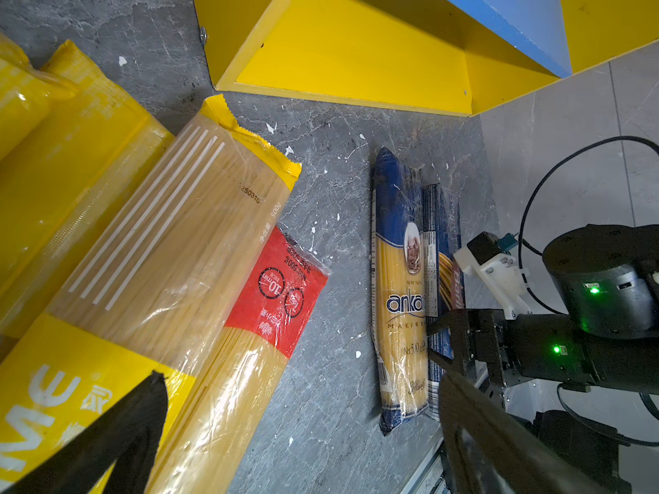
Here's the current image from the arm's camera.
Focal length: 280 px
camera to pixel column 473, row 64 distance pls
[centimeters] Around 51.0 centimeters
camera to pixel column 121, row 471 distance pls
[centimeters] Around 7.6 centimeters
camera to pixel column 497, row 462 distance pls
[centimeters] Around 7.5 centimeters
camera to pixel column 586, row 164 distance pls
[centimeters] Around 54.3 centimeters
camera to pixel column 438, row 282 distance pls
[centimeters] Around 35.1 centimeters
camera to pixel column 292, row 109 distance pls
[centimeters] Around 25.5 centimeters
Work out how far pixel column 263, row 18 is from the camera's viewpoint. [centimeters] Around 14.6 centimeters
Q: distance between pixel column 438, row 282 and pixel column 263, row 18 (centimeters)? Around 30.8 centimeters
